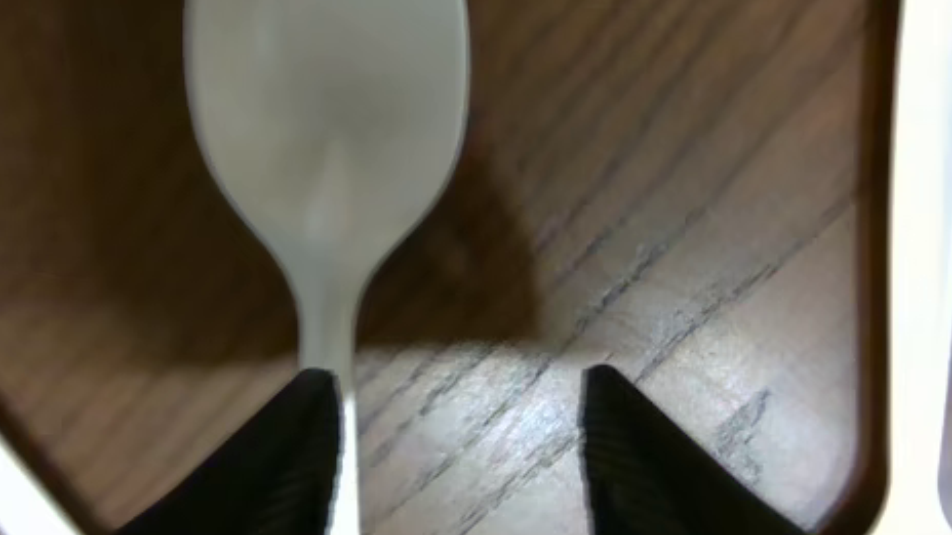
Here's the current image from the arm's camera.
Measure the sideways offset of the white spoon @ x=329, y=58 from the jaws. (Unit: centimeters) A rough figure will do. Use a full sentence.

Measured left/right from the fingertips, the white spoon @ x=329, y=58 sits 2cm left.

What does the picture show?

A pale spoon lies over a dark, wood-grained surface with light edges, with two black gripper fingertips at the bottom of the view.

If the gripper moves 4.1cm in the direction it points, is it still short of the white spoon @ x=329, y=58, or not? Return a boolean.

False

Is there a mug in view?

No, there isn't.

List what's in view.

Pale spoon, wood-grained surface with light edges, black gripper fingertips

